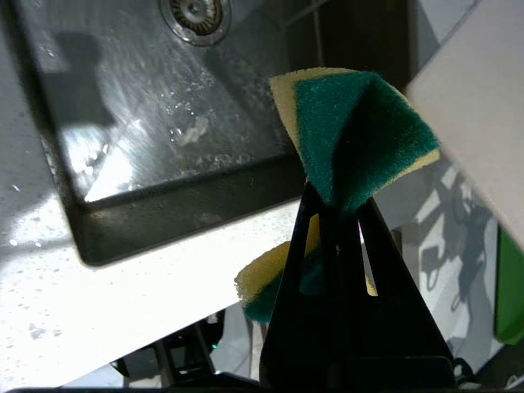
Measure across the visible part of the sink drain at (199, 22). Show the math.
Real span: about 10.2 cm
Edge pixels: (167, 22), (229, 22)
Span in the image = 229 - 167 = 62 px
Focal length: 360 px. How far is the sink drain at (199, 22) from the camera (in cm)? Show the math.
Distance from the camera = focal length * real span / span in the image = 360 * 10.2 / 62 = 59.2 cm
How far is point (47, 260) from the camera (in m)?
0.304
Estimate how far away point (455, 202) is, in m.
0.728
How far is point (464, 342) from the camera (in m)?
0.790
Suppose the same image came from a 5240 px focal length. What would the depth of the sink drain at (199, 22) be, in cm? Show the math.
Distance from the camera = focal length * real span / span in the image = 5240 * 10.2 / 62 = 862.1 cm
